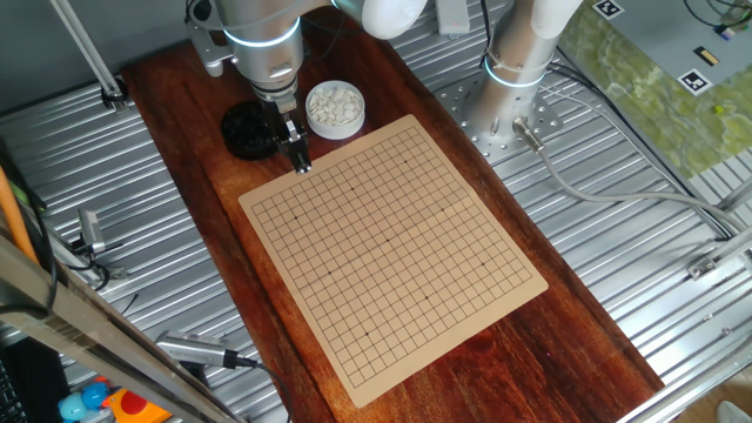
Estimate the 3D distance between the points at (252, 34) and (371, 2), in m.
0.158
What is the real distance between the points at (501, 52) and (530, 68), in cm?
6.5
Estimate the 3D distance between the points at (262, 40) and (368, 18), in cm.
14.1
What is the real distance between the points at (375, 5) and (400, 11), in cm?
3.4
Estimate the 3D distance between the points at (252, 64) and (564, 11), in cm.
54.2
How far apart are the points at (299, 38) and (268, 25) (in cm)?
7.3
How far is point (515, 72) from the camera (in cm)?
104.4
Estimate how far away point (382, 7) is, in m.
0.609
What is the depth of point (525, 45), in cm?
98.2
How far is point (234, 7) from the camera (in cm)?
62.7
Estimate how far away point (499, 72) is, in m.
1.064
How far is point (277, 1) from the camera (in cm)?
63.2
